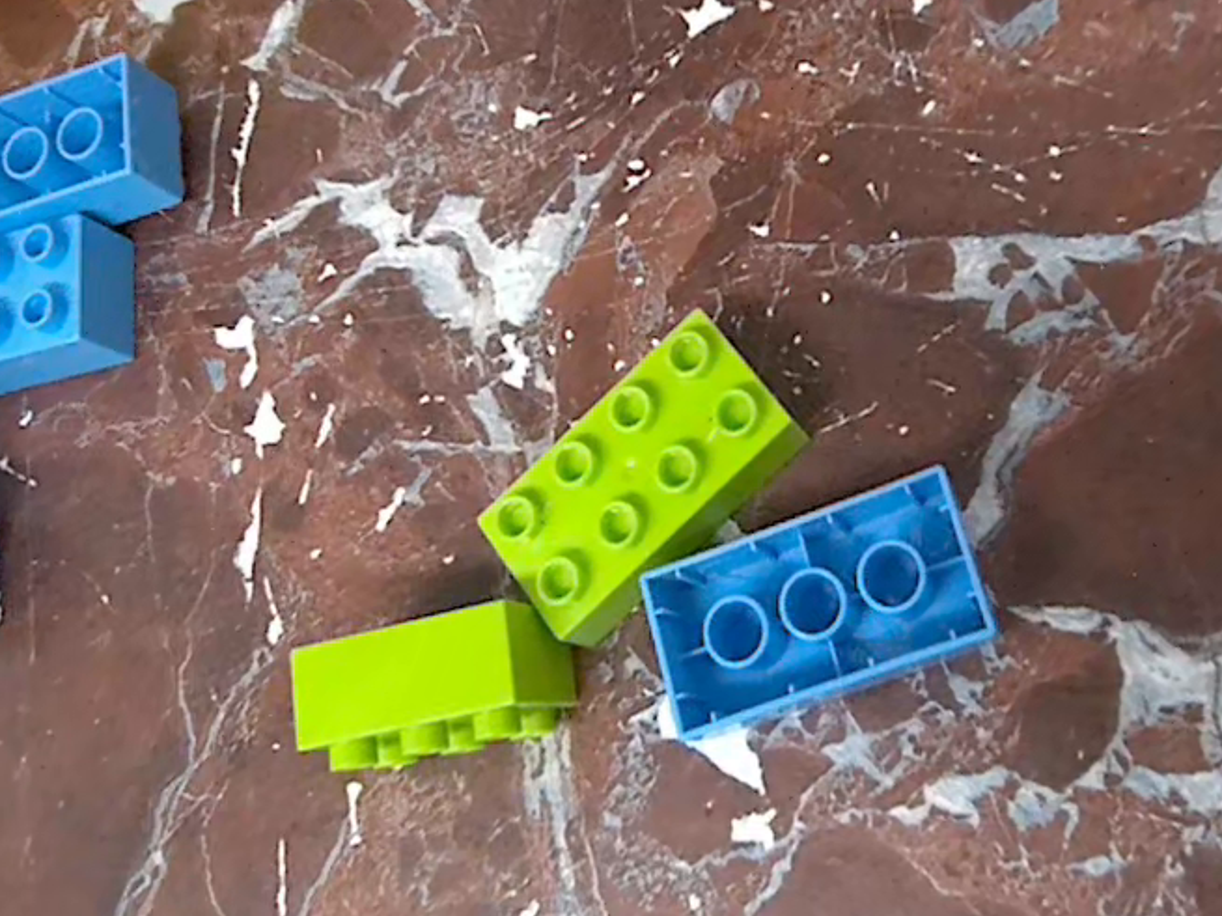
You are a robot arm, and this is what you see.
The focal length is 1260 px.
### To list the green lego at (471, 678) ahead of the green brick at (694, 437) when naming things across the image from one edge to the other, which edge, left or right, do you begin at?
left

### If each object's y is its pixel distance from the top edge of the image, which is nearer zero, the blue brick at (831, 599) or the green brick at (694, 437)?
the green brick

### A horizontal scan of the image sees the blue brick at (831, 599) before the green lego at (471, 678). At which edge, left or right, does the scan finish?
left

